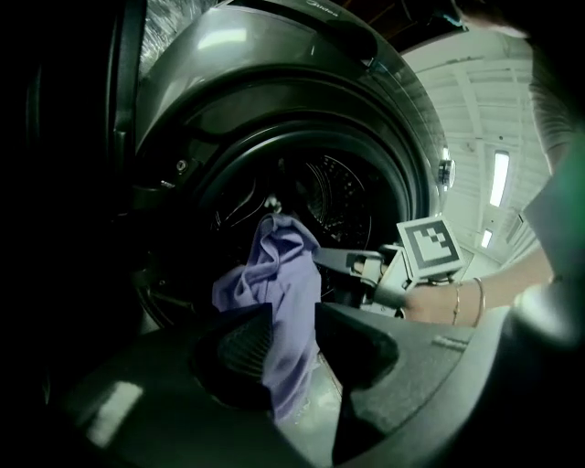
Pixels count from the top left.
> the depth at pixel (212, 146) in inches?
4in
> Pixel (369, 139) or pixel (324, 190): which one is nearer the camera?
Pixel (369, 139)
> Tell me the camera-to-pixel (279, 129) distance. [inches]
4in
